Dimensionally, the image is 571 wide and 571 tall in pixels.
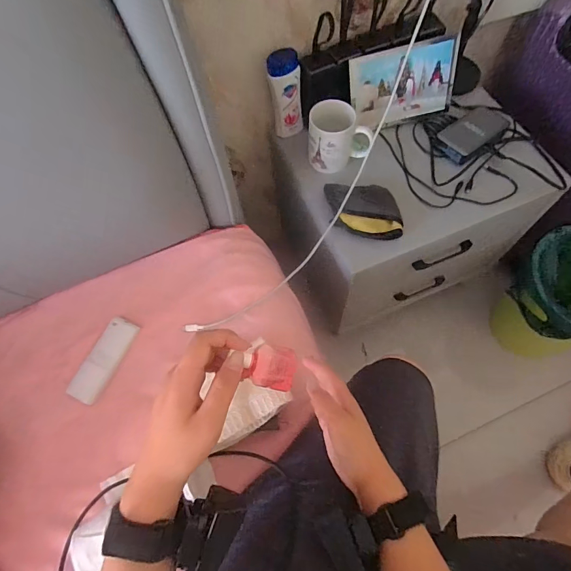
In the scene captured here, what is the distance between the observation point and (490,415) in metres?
0.920

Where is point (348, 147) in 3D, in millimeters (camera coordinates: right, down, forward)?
(114, -250, 667)

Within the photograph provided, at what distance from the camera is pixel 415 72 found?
654 millimetres

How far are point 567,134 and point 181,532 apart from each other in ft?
2.956

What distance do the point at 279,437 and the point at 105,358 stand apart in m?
0.287

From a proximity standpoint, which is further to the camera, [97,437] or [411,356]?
[411,356]

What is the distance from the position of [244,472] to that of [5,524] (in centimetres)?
32.1

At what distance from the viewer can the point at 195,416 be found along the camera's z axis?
0.920ft

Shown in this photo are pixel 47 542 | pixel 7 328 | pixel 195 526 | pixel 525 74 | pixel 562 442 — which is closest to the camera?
pixel 195 526

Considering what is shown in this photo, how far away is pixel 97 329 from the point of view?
1.909ft

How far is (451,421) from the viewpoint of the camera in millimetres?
926

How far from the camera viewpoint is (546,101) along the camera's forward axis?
2.410 feet

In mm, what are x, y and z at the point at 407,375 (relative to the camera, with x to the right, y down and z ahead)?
(170, 126, 511)

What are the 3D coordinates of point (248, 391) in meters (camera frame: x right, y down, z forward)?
(-0.048, 0.138, 0.478)

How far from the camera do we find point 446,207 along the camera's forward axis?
64.9 centimetres

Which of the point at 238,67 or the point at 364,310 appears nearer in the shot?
the point at 238,67

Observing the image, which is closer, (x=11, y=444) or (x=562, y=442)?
(x=11, y=444)

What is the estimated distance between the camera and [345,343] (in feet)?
3.237

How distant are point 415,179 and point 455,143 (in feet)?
0.333

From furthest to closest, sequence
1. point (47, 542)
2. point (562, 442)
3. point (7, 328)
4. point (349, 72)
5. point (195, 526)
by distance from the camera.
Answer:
1. point (562, 442)
2. point (349, 72)
3. point (7, 328)
4. point (47, 542)
5. point (195, 526)

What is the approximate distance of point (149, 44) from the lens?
373 millimetres

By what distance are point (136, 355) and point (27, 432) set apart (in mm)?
178

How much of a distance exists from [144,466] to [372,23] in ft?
2.317
